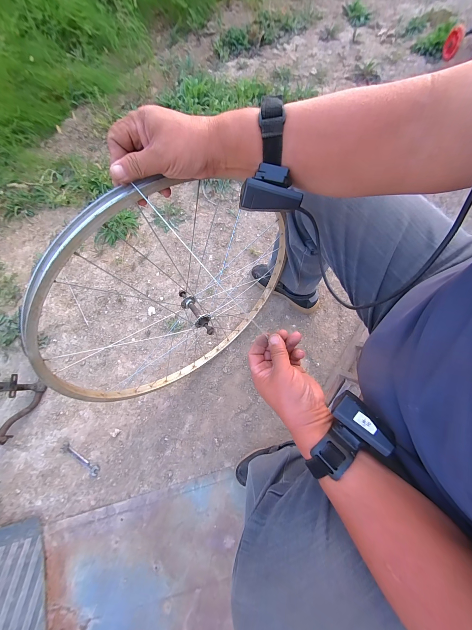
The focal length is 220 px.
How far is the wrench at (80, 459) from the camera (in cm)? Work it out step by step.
Edges: (63, 443), (98, 474)
Actual span parallel to the image plane ≈ 14.9 cm
Span in pixels = √((98 − 63)² + (474 − 443)²) = 47 px
Distance = focal length × actual span ÷ span in pixels = 220 × 14.9 ÷ 47 = 69.7 cm
